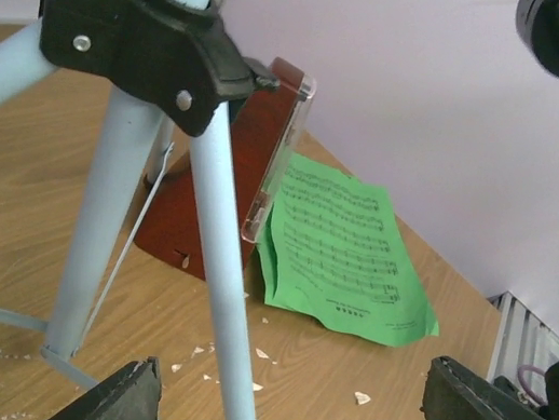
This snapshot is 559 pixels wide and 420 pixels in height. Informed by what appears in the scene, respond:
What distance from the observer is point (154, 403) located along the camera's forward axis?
3.59 inches

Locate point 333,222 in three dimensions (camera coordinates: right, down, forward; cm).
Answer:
(7.2, 1.8, 56.0)

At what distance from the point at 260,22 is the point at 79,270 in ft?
2.172

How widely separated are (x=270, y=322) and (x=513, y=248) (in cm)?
45.7

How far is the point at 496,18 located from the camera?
22.44 inches

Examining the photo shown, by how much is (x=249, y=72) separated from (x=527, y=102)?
582 millimetres

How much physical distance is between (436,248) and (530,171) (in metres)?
0.191

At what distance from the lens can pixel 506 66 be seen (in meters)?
0.582

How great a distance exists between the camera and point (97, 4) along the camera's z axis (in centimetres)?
11.4

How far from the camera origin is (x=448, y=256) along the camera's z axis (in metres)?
0.713

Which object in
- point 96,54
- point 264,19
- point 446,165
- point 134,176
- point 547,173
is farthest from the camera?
point 264,19

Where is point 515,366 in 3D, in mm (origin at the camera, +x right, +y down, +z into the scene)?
(316, 209, 545)

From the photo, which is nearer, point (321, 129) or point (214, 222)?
point (214, 222)

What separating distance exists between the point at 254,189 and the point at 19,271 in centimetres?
18.7

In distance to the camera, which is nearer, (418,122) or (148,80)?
(148,80)

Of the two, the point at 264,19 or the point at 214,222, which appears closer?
the point at 214,222

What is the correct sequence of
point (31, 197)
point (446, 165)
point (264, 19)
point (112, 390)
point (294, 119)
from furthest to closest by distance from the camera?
point (264, 19), point (446, 165), point (31, 197), point (294, 119), point (112, 390)

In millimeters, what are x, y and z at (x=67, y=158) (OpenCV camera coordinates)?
(-206, -50, 417)

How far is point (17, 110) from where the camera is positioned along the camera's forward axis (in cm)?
42.8

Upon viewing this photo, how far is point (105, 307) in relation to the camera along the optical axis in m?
0.330

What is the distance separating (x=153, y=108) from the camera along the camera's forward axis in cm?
14.6

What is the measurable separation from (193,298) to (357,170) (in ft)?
1.492

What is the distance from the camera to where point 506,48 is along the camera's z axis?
575 mm
